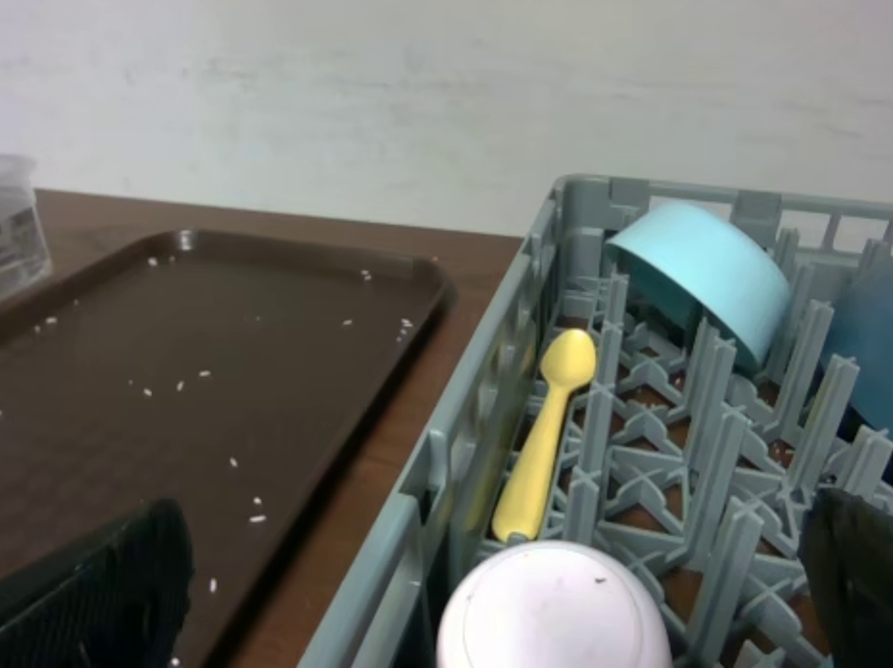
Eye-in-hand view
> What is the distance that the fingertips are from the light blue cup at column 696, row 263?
I'd put it at 10.8 inches.
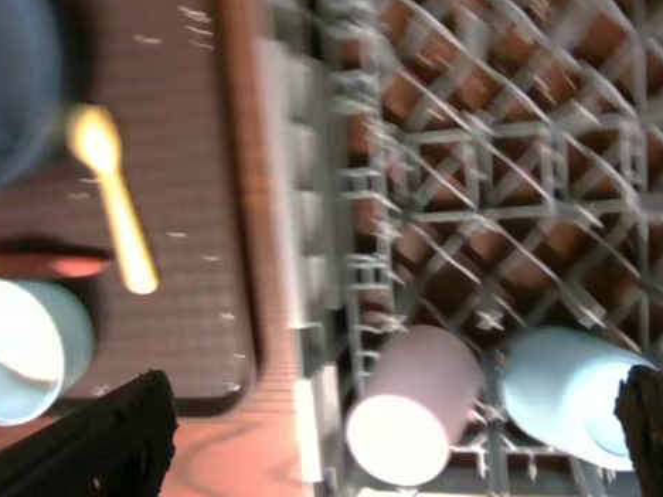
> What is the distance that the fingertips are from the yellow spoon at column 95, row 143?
I'd put it at 14.9 inches.
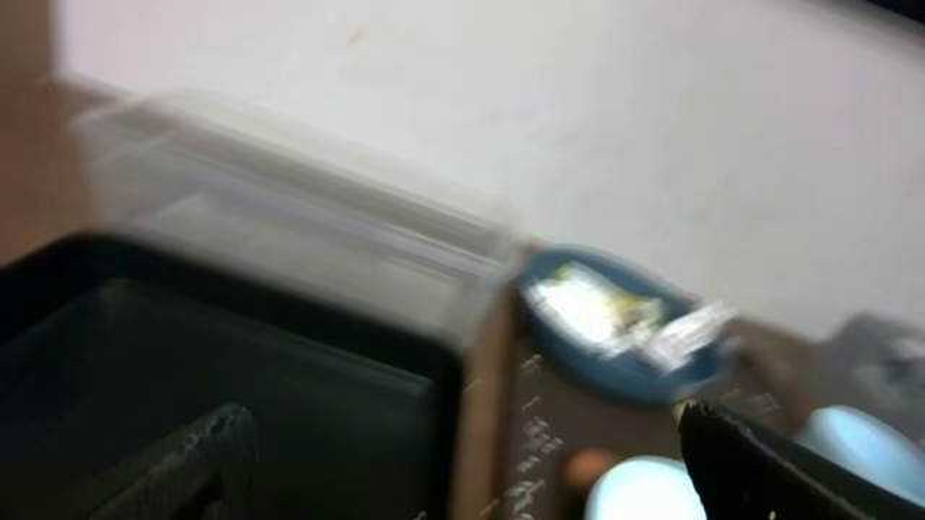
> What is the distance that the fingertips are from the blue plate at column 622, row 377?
I'd put it at 12.7 inches.
